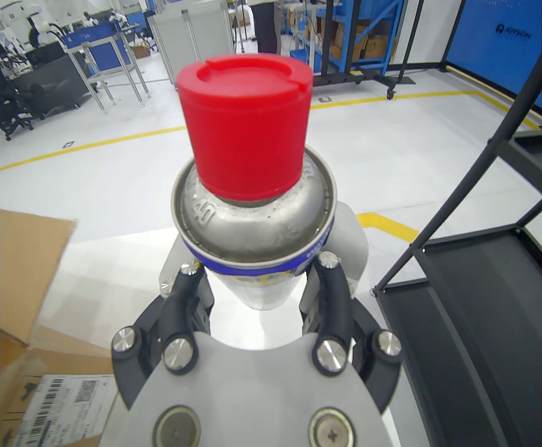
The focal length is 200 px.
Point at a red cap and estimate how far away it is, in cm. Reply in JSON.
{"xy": [245, 106], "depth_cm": 4.2}
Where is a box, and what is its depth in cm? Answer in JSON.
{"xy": [66, 407], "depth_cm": 18.3}
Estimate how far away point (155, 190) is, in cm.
149.1
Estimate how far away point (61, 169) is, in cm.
184.5
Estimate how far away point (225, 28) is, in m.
2.395
